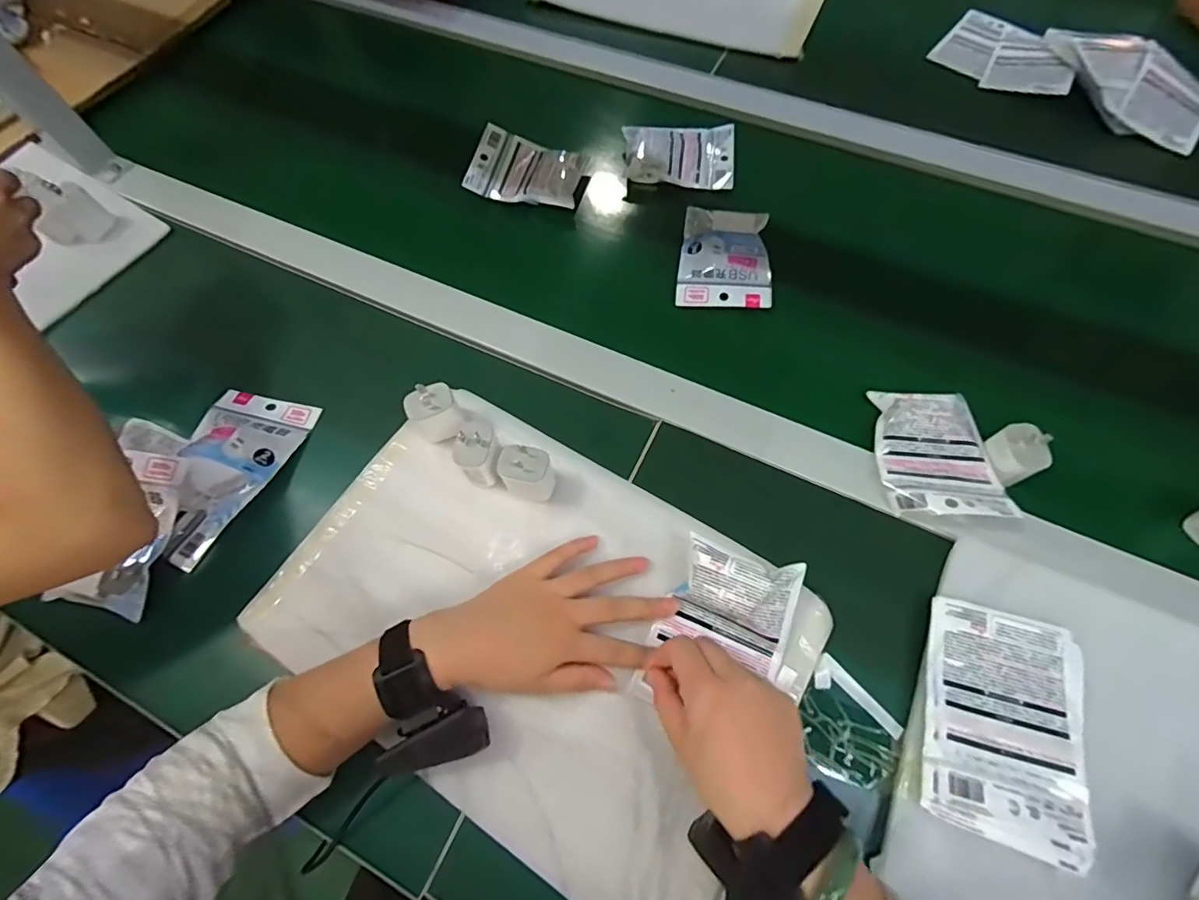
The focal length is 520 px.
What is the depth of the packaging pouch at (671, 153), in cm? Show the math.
Opposite edges: (624, 156), (734, 156)
Real span ~ 13.5 cm
Span in pixels = 734 - 624 = 110 px
Depth = focal length * real span / span in pixels = 520 * 13.5 / 110 = 63.8 cm
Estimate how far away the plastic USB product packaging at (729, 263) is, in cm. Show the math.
Opposite edges: (723, 210), (723, 307)
Real span ~ 10.6 cm
Span in pixels = 307 - 210 = 97 px
Depth = focal length * real span / span in pixels = 520 * 10.6 / 97 = 56.8 cm
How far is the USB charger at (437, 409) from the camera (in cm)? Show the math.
Opposite edges: (404, 412), (464, 413)
Real span ~ 5.3 cm
Span in pixels = sqrt((464 - 404)**2 + (413 - 412)**2) = 60 px
Depth = focal length * real span / span in pixels = 520 * 5.3 / 60 = 45.9 cm
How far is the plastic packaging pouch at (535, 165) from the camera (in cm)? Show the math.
Opposite edges: (472, 155), (578, 190)
Real span ~ 13.4 cm
Span in pixels = sqrt((578 - 472)**2 + (190 - 155)**2) = 112 px
Depth = focal length * real span / span in pixels = 520 * 13.4 / 112 = 62.2 cm
